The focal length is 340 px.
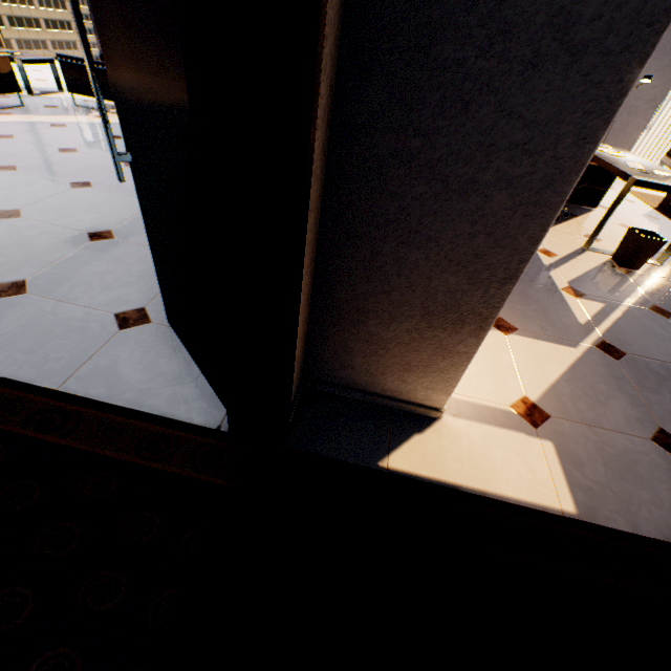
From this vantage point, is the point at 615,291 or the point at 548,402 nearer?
the point at 548,402

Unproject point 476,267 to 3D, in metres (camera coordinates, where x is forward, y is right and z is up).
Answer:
(1.15, 0.49, 0.23)

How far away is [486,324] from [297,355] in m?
0.75

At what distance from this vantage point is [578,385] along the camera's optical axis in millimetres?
2014

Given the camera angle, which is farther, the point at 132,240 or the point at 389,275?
the point at 132,240

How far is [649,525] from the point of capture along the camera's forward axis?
142 cm

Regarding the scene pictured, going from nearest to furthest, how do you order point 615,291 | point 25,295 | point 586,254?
1. point 25,295
2. point 615,291
3. point 586,254

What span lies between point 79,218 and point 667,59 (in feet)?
29.8

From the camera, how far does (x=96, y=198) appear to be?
9.61ft

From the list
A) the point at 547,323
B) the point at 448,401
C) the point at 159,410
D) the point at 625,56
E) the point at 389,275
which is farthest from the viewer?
the point at 547,323

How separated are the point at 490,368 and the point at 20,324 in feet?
8.52

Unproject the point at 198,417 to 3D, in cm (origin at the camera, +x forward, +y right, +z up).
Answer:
(150, -61, -37)

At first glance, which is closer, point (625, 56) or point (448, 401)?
point (625, 56)

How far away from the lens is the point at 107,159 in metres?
3.64

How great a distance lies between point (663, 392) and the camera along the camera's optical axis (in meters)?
2.08

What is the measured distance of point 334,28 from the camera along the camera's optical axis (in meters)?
0.77

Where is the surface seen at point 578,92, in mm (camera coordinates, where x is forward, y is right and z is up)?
(822, 595, 595)

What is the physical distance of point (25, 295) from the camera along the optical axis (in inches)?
75.4

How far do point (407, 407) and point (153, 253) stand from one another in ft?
4.68

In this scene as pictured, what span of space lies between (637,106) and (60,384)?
30.6 feet

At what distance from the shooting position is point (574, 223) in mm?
4297

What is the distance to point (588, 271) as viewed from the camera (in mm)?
3273

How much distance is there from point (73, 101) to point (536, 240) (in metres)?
6.88
